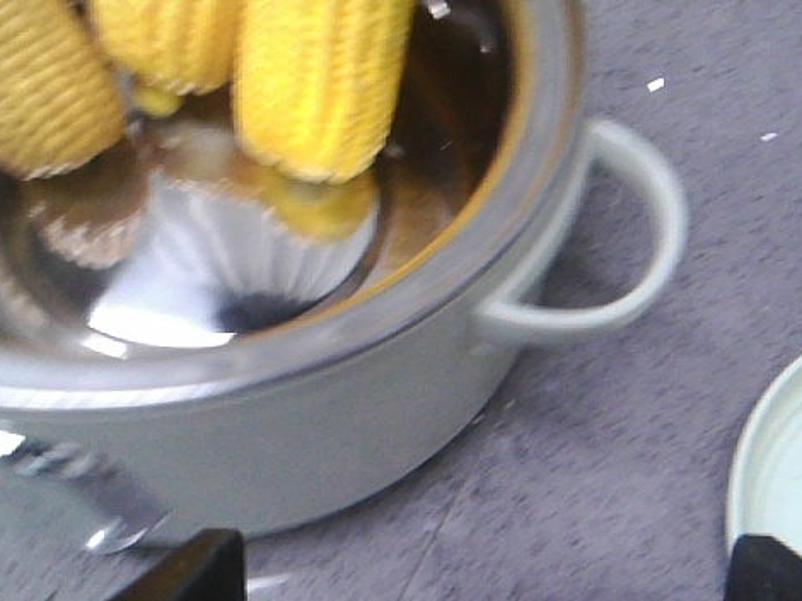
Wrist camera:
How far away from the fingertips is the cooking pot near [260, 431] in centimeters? 10.0 cm
